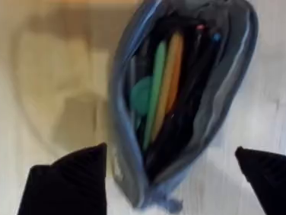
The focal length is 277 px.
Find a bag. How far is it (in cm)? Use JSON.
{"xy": [183, 100], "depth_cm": 27.4}
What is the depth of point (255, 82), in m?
0.310
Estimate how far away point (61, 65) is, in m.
0.315
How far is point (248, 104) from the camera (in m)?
0.317
